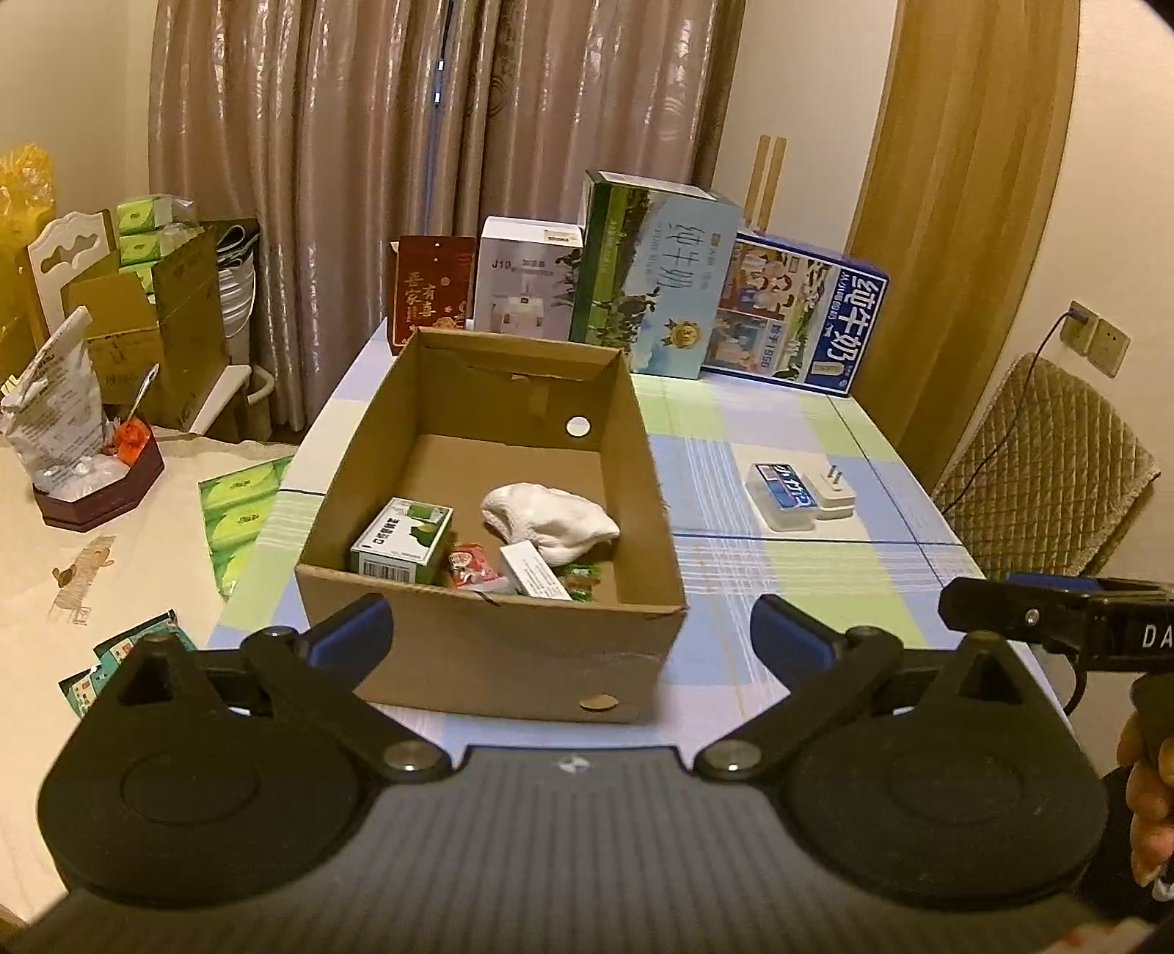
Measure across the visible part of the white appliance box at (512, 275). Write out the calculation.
Physical size: about 13.2 cm
Edges: (476, 271), (574, 284)
Apparent size = sqrt((574 - 476)^2 + (284 - 271)^2) = 99 px
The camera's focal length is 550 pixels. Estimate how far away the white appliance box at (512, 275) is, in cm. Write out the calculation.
Depth = focal length * physical size / apparent size = 550 * 13.2 / 99 = 73.3 cm
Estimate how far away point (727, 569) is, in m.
0.504
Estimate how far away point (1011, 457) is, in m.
0.847
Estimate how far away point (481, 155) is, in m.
1.385
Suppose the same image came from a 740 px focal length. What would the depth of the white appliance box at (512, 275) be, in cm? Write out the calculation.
Depth = focal length * physical size / apparent size = 740 * 13.2 / 99 = 98.7 cm
